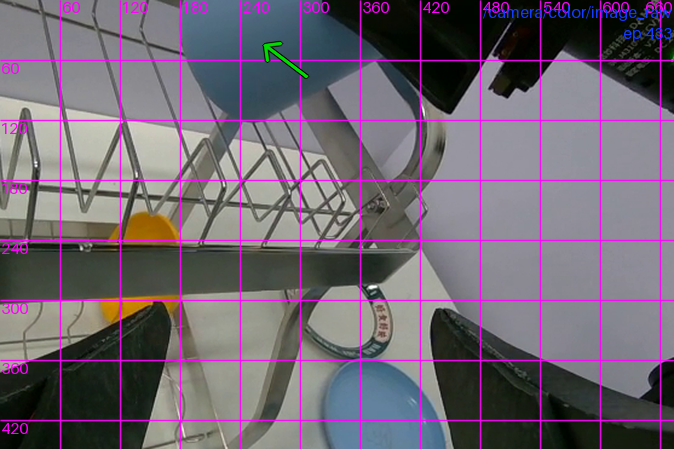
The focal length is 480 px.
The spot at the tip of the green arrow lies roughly 15.7 cm from the fingertips.
